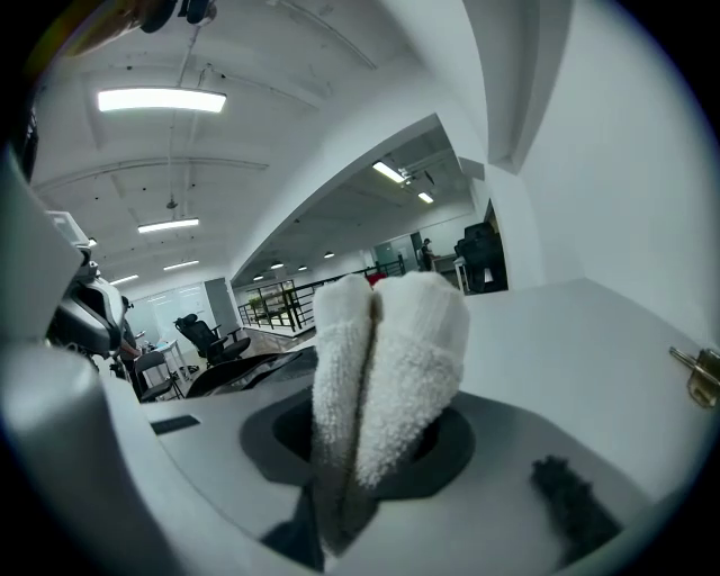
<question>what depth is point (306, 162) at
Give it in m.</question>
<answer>Estimated at 1.98 m.</answer>
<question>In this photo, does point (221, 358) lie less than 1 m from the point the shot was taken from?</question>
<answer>No.</answer>
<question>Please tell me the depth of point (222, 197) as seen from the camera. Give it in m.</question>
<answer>Somewhere near 3.01 m.</answer>
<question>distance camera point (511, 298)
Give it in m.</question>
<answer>I'd say 0.44 m.</answer>
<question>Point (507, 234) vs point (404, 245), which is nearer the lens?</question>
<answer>It looks like point (507, 234) is nearer.</answer>
